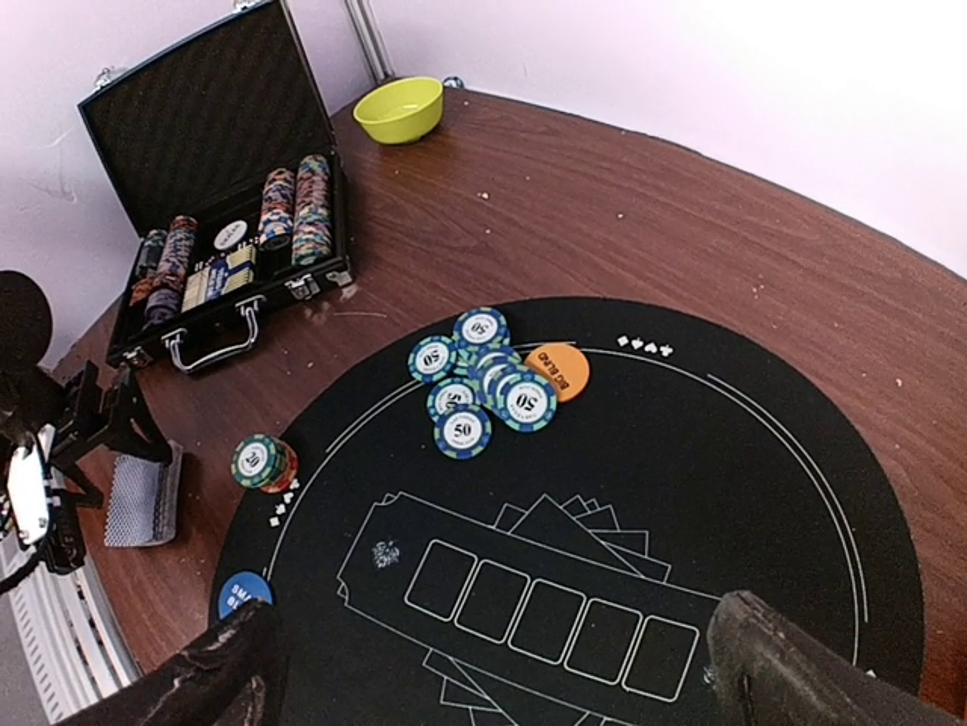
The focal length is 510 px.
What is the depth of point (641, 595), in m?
0.270
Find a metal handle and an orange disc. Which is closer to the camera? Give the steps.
Metal handle: at (247, 309), depth ≈ 44.0 cm
Orange disc: at (562, 363), depth ≈ 36.4 cm
Comparison: 36.4 < 44.0
Closer: orange disc
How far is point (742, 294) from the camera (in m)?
0.373
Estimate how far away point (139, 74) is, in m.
0.451
